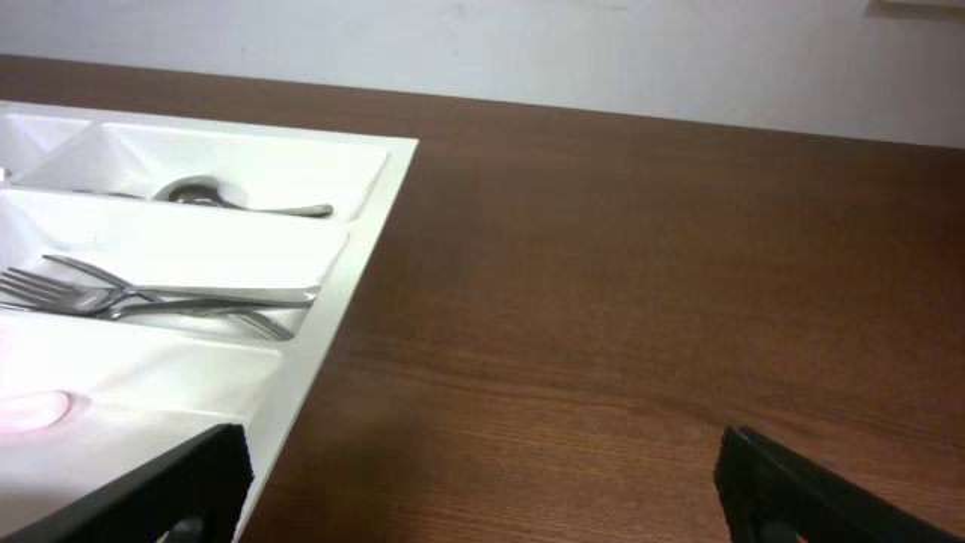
**Question:** With 60 cm more along my pointing direction, would I still be short of the spoon near (192, 190)?
A: Yes
B: No
**Answer:** B

**Question:** How much lateral travel brings the tool tip in line with the spoon near (192, 190)?
A: 23.3 cm right
B: 23.3 cm left
**Answer:** B

**Question:** Tell me which way, left or right, the TCP should go for the fork near (76, 299).
A: right
B: left
**Answer:** B

**Question:** How far must the end effector move forward until its tips are level with the fork near (76, 299)?
A: 19.9 cm
B: 37.7 cm
**Answer:** A

